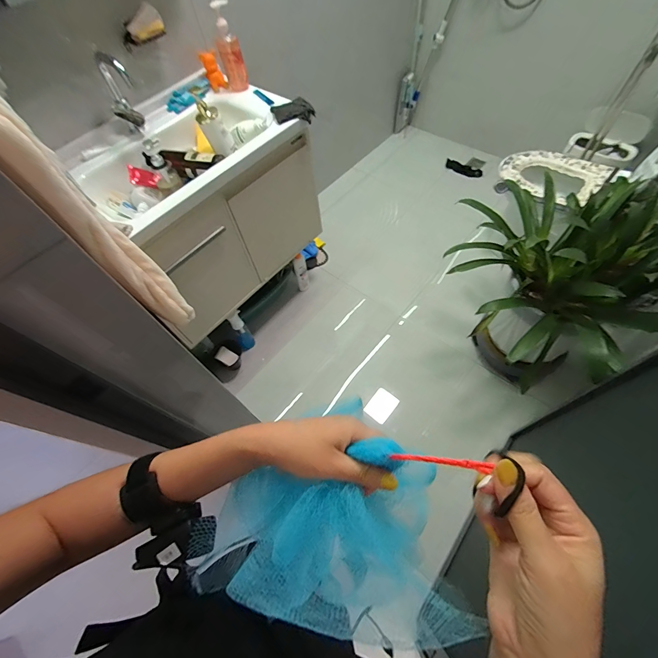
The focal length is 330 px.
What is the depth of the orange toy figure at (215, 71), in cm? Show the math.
Edges: (204, 51), (222, 90)
Real size ≈ 15.5 cm
Apparent size = √((222 − 204)² + (90 − 51)²) = 43 px
Depth = focal length × real size ÷ apparent size = 330 × 15.5 ÷ 43 = 119.0 cm
